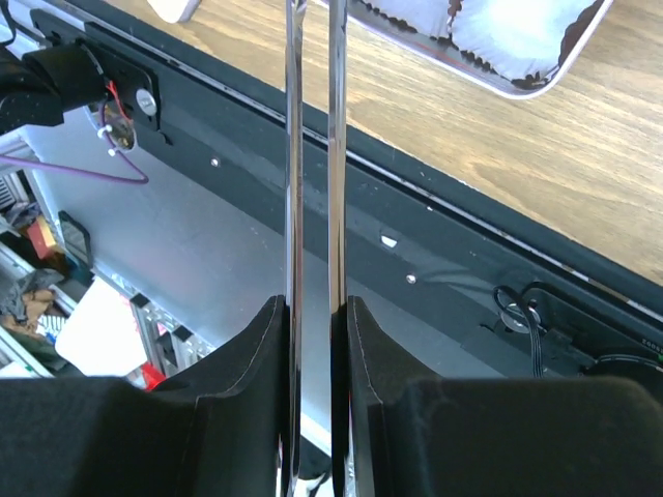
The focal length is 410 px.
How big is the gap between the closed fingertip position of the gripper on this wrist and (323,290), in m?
0.316

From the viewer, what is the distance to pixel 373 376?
0.247ft

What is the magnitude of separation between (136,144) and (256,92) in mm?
235

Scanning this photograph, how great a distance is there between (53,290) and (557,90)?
2.603 m

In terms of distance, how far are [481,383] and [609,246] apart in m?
0.289

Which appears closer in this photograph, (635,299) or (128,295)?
(635,299)

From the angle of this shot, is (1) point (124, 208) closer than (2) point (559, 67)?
No

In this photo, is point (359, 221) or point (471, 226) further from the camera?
point (359, 221)

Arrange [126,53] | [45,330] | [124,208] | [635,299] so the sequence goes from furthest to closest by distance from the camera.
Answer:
[45,330]
[124,208]
[126,53]
[635,299]

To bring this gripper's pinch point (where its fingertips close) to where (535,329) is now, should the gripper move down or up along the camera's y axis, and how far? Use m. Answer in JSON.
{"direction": "down", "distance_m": 0.044}

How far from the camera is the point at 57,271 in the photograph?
2.392 m

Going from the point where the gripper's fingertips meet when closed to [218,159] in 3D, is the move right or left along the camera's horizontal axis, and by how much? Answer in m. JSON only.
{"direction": "left", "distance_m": 0.119}

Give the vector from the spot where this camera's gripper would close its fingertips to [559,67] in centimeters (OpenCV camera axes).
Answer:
(10.9, -10.3, 3.4)

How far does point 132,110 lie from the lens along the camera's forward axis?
467 millimetres

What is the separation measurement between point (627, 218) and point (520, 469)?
11.08 inches

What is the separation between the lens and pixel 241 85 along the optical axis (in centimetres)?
36.8

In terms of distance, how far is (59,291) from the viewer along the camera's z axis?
220.7cm

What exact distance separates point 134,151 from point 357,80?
0.357m

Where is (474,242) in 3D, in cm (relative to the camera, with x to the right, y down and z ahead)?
(11.2, -0.6, 32.3)

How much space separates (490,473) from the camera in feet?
0.094

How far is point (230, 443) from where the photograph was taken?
0.214ft

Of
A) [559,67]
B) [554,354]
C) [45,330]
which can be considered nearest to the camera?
[559,67]

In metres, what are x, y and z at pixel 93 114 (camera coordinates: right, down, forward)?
(-0.315, -0.178, 0.526)

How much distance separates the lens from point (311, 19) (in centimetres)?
29.1

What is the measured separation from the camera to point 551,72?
0.192m

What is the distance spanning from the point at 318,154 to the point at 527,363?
26.2 centimetres

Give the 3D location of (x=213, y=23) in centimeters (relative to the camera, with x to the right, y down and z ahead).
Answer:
(-10.2, -19.2, 34.0)
